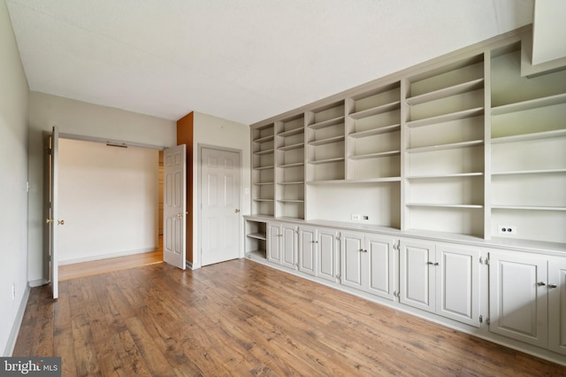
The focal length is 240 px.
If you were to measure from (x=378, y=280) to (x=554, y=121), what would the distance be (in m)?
2.28

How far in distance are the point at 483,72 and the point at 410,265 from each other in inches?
85.8

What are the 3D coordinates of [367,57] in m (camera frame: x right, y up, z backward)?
(0.89, 1.39, -2.55)

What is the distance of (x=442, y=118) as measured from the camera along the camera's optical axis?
8.77 feet

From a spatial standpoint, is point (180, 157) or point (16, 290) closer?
point (16, 290)

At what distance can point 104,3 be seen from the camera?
183 centimetres

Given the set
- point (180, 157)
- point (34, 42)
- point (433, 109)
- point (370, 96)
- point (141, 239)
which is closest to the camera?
point (34, 42)

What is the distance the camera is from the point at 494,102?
8.18 ft

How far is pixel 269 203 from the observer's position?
5.14m

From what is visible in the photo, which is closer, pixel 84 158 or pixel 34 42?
pixel 34 42

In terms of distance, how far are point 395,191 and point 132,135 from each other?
4293 millimetres

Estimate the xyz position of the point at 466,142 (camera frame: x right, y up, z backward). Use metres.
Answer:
(1.86, 0.46, -2.46)

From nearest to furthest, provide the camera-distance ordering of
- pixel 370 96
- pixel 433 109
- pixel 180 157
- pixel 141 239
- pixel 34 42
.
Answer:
1. pixel 34 42
2. pixel 433 109
3. pixel 370 96
4. pixel 180 157
5. pixel 141 239

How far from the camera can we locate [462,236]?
2498 mm

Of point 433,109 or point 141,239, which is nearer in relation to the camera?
point 433,109

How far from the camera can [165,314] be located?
2652 mm

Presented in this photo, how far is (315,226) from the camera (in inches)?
144

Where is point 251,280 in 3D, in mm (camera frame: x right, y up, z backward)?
(-475, -1399, -3664)

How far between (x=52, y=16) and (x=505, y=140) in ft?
13.4

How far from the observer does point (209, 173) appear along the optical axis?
4469mm

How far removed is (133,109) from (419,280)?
4.83 meters

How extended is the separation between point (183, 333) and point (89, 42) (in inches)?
114

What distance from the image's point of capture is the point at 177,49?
239 centimetres
